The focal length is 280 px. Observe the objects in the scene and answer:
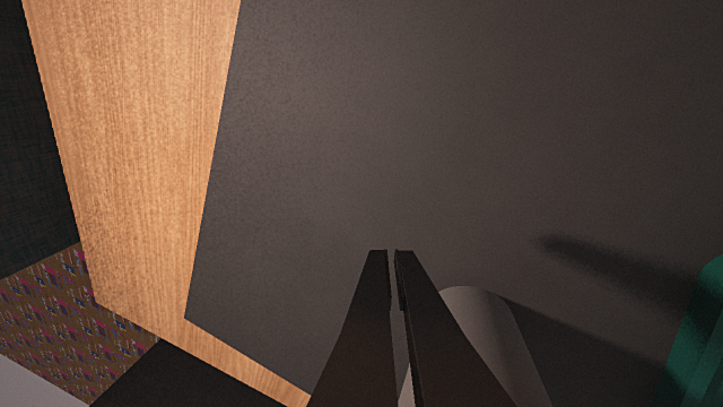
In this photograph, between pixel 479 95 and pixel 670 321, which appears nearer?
pixel 479 95

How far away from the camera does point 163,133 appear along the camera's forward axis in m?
0.216

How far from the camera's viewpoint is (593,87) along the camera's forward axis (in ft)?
0.430

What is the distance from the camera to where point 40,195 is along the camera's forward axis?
370 millimetres

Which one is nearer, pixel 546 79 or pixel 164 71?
pixel 546 79

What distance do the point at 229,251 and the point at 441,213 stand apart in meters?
0.190

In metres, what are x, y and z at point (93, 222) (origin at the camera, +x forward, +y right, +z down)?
(0.295, -0.283, 0.020)

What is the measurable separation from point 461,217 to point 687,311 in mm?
137

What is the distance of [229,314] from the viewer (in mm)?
298

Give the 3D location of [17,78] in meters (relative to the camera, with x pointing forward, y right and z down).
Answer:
(0.304, -0.373, -0.135)

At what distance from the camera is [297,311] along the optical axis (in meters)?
0.264

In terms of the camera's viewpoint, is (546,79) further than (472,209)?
No

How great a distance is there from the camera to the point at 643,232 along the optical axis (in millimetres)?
152

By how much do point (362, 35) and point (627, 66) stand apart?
0.124 m

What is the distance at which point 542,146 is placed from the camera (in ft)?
0.484

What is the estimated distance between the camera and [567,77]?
0.434 feet

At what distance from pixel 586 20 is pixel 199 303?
1.249 feet
